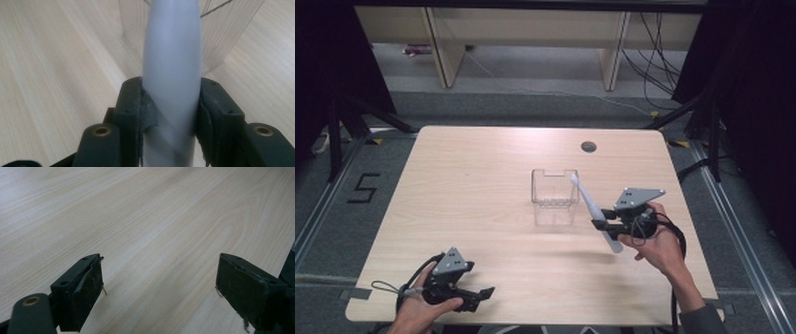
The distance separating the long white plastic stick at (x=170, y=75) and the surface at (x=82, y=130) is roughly 15 cm.
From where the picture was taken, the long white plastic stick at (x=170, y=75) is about 9 cm away.
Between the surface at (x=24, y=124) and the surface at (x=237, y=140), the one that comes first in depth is the surface at (x=237, y=140).
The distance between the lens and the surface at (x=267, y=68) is 26 cm.
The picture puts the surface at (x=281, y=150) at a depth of 6 cm.
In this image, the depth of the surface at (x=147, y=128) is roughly 9 cm.
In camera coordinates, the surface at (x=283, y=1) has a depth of 32 cm.
